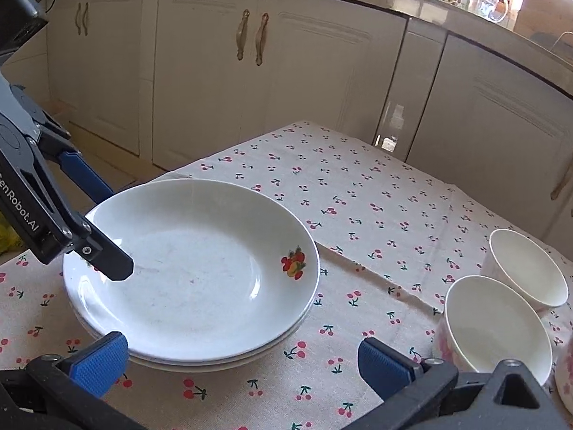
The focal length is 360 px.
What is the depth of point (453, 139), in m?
0.637
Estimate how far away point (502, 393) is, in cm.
6.9
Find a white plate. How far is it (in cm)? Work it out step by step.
Location: (209, 292)
Edges: (63, 271), (319, 271)
Apparent span = 319 - 63 = 256 px
Physical span ~ 17.3 cm
Distance = focal length * physical span / apparent span = 360 * 17.3 / 256 = 24.3 cm
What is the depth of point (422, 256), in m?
0.345
